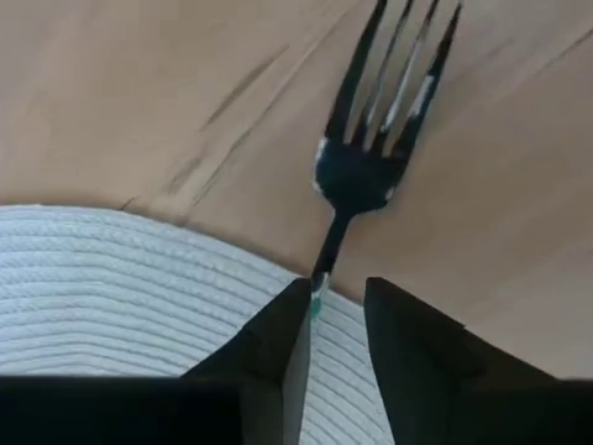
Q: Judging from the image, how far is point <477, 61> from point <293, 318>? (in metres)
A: About 0.075 m apart.
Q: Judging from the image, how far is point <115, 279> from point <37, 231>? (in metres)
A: About 0.030 m apart.
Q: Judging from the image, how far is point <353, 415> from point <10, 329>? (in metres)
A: About 0.132 m apart.
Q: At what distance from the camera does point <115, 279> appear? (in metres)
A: Maybe 0.133 m.
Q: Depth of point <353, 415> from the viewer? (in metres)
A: 0.137 m or so.
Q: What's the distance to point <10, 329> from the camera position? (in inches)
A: Looks like 5.9 in.
